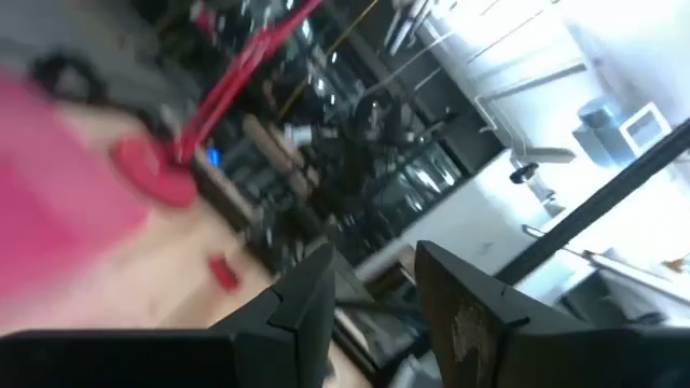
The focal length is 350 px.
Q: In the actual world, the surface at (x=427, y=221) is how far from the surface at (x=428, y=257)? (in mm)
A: 4383 millimeters
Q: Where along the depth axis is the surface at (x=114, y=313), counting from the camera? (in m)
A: 0.332 meters
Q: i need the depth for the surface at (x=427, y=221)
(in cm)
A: 435.8 centimeters
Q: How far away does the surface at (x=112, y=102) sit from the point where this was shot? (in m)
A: 0.597 meters
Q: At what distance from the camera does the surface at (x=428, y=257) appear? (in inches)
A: 3.7 inches
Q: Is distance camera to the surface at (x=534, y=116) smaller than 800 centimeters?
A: yes
